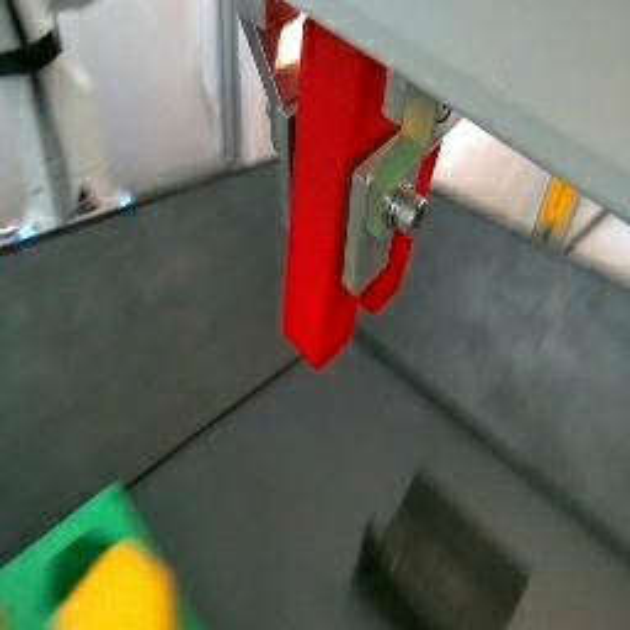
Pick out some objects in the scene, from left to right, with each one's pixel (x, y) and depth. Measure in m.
1. green plastic block: [30, 584], 0.295 m
2. black plastic part: [38, 55], 0.445 m
3. yellow object: [124, 589], 0.250 m
4. black plastic part: [446, 572], 0.371 m
5. yellow object: [557, 210], 0.529 m

